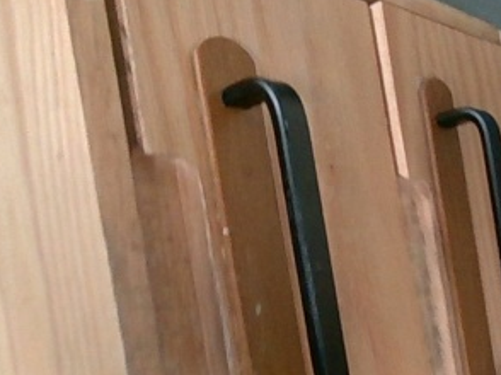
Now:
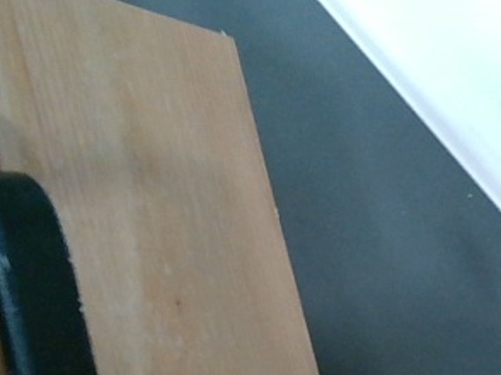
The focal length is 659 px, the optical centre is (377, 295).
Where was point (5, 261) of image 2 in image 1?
moved
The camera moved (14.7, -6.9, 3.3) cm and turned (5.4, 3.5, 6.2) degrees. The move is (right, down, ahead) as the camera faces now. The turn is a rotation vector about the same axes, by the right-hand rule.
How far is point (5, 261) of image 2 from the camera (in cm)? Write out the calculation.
Same point in image 1: it moved, so can't triangulate
Depth by eye ≈ 10.2 cm
